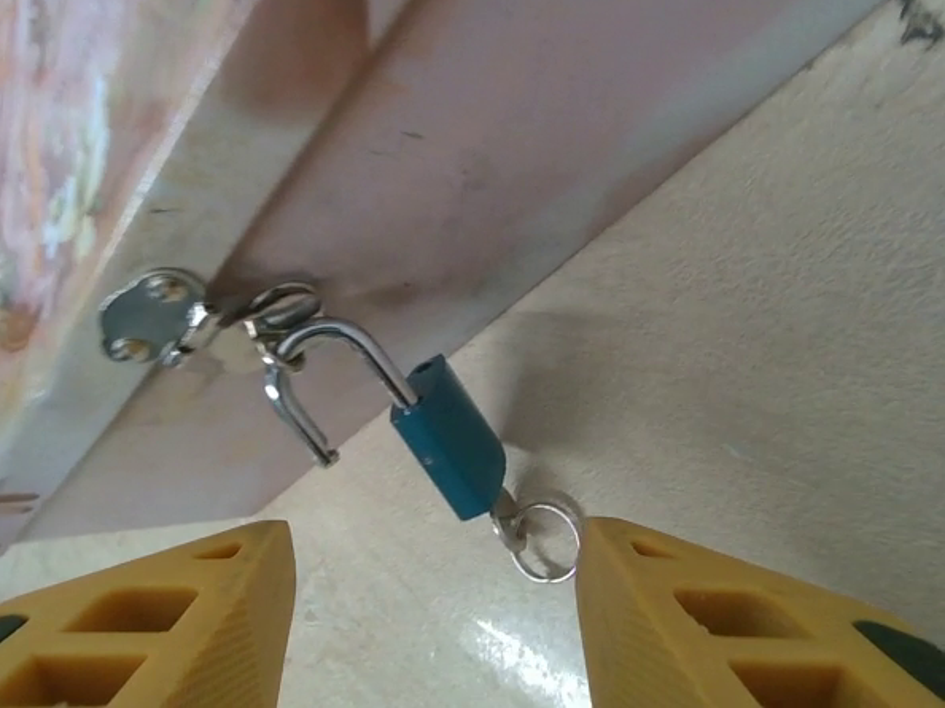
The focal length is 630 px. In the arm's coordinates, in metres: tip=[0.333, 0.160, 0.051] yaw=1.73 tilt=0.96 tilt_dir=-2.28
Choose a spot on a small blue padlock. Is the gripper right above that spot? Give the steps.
Small blue padlock: at (433, 414)
Going straight down, the gripper lands at: (582, 525)
Gap right in the picture ≈ -0.005 m
Gap up in the picture ≈ 0.021 m
Picture right, in the arm's axes = (cos(yaw), sin(yaw)) = (cos(1.73), sin(1.73)) = (-0.159, 0.987)
Picture up, in the arm's axes = (-sin(yaw), cos(yaw)) = (-0.987, -0.159)
Move = gap right × picture right + gap up × picture up = -0.005 × (-0.159, 0.987) + 0.021 × (-0.987, -0.159) = (-0.020, -0.008) m
Goal = tip + move = (0.333, 0.160) + (-0.020, -0.008) = (0.313, 0.152) m
Distance to move = √((-0.020)² + (-0.008)²) = 0.022 m
Lined up (within 0.02 m)? 0.022 ≥ 0.02, so no
